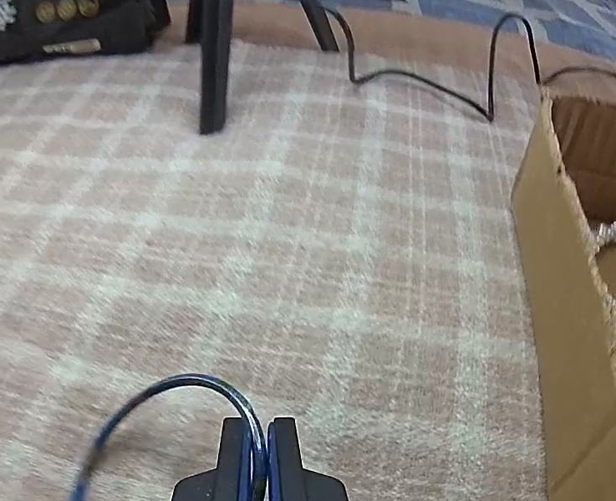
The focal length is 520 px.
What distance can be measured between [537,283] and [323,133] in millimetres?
143

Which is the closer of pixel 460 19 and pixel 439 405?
pixel 439 405

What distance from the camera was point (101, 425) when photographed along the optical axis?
0.155 m

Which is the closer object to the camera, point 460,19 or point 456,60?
point 456,60

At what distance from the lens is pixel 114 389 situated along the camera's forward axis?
16.5 cm

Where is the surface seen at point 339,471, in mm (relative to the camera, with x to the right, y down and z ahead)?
(11, 68, 150)

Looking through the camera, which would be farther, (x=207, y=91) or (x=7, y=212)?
(x=207, y=91)

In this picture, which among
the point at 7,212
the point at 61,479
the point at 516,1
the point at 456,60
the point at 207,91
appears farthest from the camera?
the point at 516,1

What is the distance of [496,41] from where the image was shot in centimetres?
39.6

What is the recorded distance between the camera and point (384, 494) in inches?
5.67

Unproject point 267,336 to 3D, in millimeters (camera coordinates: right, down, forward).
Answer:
(-15, 31, 184)

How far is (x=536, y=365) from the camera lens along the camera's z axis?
17.9 cm

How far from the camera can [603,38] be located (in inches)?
19.70

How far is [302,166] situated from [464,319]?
111mm

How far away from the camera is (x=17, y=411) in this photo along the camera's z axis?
0.509 feet

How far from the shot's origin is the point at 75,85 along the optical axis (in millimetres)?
323

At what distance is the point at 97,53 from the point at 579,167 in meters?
0.338

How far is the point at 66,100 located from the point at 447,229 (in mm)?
253

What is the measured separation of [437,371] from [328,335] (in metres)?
0.042

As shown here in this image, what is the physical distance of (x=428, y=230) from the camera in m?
0.228

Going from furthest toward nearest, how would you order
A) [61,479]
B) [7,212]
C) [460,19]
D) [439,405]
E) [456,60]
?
[460,19], [456,60], [7,212], [439,405], [61,479]

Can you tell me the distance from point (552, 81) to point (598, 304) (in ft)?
0.964

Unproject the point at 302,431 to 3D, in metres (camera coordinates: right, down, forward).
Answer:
(-0.001, 0.058, 0.160)
